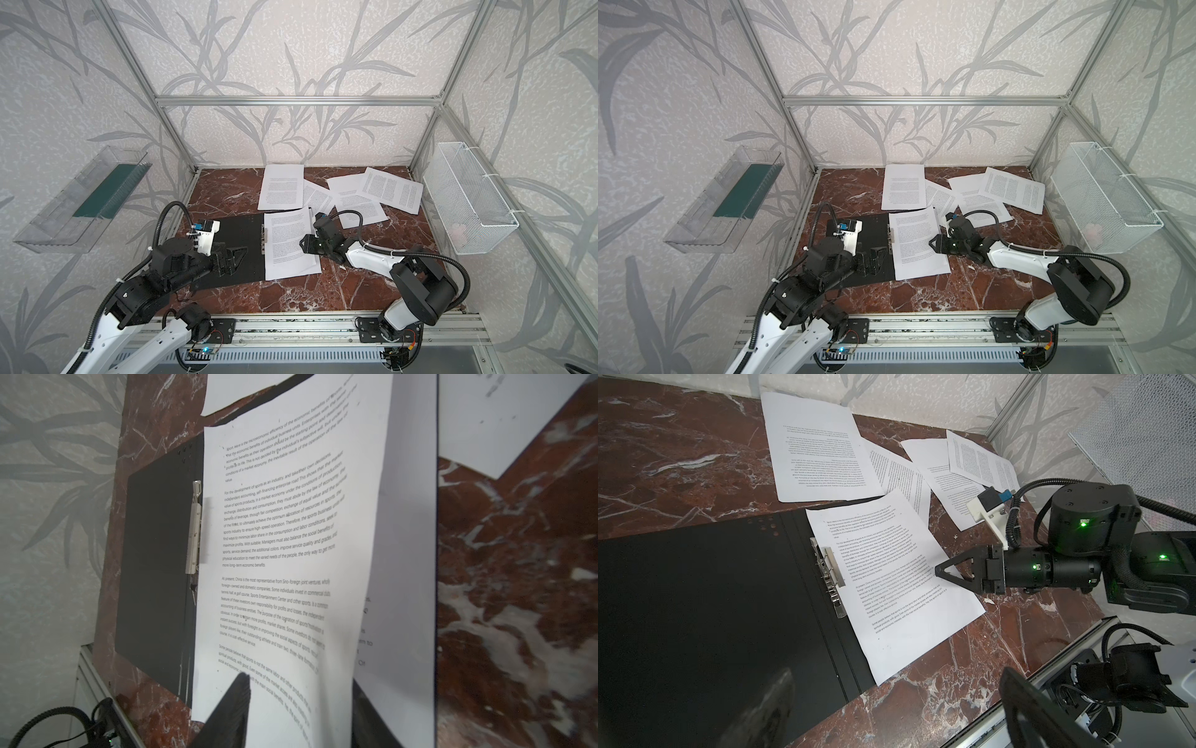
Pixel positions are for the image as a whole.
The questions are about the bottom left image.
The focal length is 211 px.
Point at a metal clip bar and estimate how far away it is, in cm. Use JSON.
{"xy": [195, 526], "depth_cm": 22.1}
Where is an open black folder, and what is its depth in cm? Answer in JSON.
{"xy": [155, 568], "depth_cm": 31.6}
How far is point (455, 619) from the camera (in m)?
0.112
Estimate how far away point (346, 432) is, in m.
0.150
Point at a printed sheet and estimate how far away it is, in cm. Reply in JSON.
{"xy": [275, 551], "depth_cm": 18.0}
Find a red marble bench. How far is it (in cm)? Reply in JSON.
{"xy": [518, 584], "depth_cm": 10.0}
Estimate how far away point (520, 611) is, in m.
0.099
